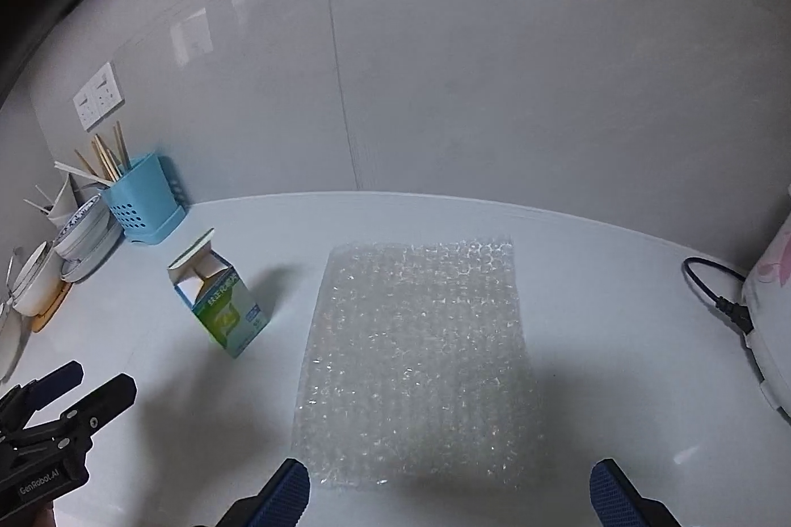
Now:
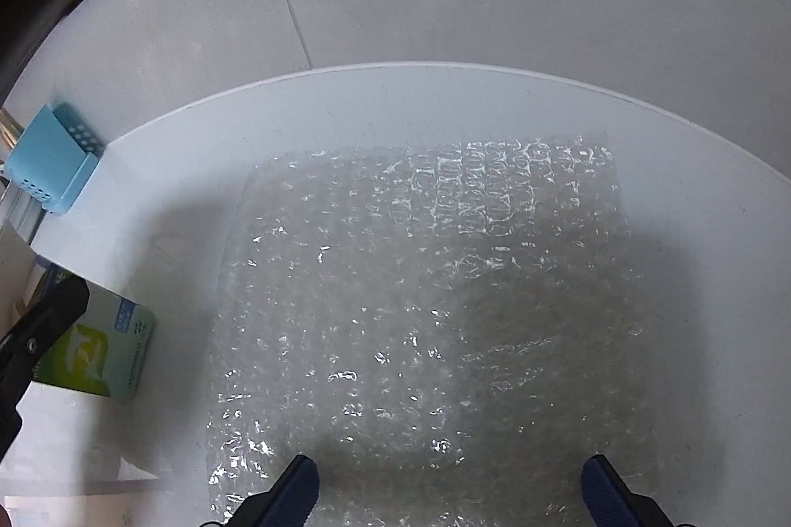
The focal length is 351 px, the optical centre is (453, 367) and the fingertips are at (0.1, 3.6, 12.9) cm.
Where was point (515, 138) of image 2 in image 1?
[463, 238]
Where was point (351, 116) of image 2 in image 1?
[384, 224]
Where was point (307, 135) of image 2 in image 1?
[360, 232]
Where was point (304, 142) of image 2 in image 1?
[359, 236]
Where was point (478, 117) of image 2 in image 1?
[448, 228]
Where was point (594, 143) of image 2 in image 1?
[504, 240]
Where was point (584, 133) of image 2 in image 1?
[502, 236]
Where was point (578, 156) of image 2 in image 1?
[494, 248]
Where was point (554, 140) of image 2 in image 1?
[482, 239]
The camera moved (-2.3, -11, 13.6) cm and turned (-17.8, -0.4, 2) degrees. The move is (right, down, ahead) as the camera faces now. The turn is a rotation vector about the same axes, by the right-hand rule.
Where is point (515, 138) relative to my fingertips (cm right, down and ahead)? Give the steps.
Same point in image 1: (463, 238)
Lens distortion: too large to triangulate
Depth by eye ≈ 14.5 cm
Right of the camera ≈ 3.1 cm
Down from the camera ≈ -11.4 cm
From the fingertips = (right, down, depth) - fingertips = (3.1, -11.4, 14.5) - (0.1, 3.6, 12.9) = (3.0, -15.0, 1.6) cm
Between the fingers? no
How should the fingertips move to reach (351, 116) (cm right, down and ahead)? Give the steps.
Same point in image 1: (384, 224)
Lens distortion: too large to triangulate
Depth by eye ≈ 15.4 cm
Right of the camera ≈ -5.7 cm
Down from the camera ≈ -14.2 cm
From the fingertips = (right, down, depth) - fingertips = (-5.7, -14.2, 15.4) - (0.1, 3.6, 12.9) = (-5.8, -17.8, 2.5) cm
Between the fingers? no
